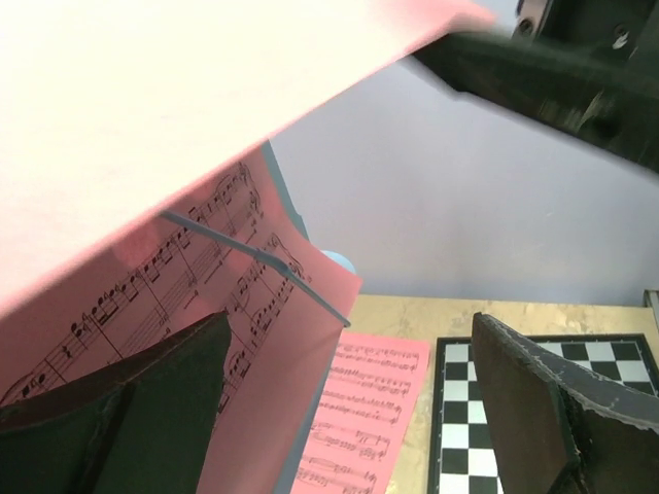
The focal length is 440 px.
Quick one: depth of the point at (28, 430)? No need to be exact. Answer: The point at (28, 430) sits 6 cm from the camera.
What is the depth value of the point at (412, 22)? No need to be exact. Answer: The range from the camera to the point at (412, 22) is 10 cm.
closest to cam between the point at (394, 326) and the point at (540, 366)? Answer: Of the point at (394, 326) and the point at (540, 366), the lower depth value goes to the point at (540, 366).
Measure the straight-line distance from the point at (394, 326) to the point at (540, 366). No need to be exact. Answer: The direct distance between the point at (394, 326) and the point at (540, 366) works out to 73 cm.
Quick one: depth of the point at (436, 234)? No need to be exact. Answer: In camera coordinates, the point at (436, 234) has a depth of 78 cm.
